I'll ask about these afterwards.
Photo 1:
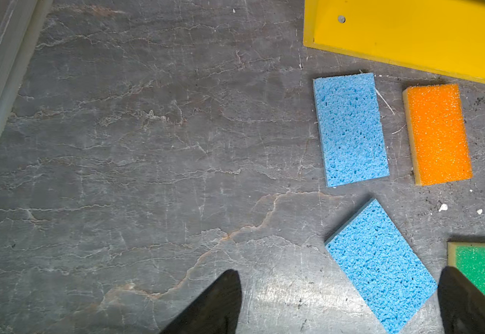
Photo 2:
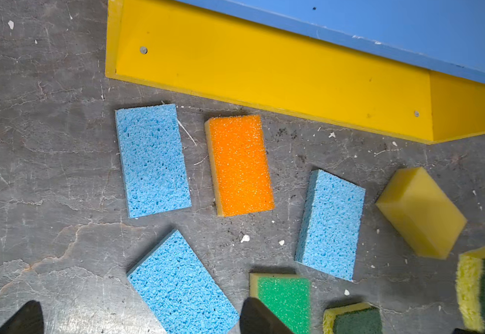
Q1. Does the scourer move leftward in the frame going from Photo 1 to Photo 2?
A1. yes

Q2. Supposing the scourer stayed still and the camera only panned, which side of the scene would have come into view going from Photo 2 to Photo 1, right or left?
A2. left

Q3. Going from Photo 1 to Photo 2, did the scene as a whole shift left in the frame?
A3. yes

